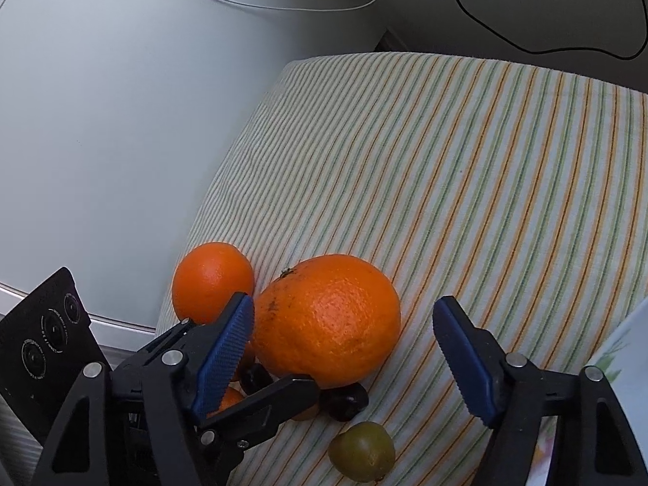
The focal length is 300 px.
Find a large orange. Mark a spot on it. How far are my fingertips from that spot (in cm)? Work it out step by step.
Where the fingertips would meet: pixel (342, 305), depth ≈ 12.9 cm
Large orange: pixel (328, 318), depth ≈ 10.0 cm
Ahead = object depth - fingertip depth = 10.0 - 12.9 = -2.9 cm
Right of the fingertips ≈ -0.5 cm
Down from the fingertips ≈ -0.3 cm
Total distance = sqrt(ahead^2 + right^2 + down^2) = sqrt((-2.9)^2 + (-0.5)^2 + (-0.3)^2) = 3.0 cm
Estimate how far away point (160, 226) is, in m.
0.315
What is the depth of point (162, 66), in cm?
25.2
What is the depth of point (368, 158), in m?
0.188
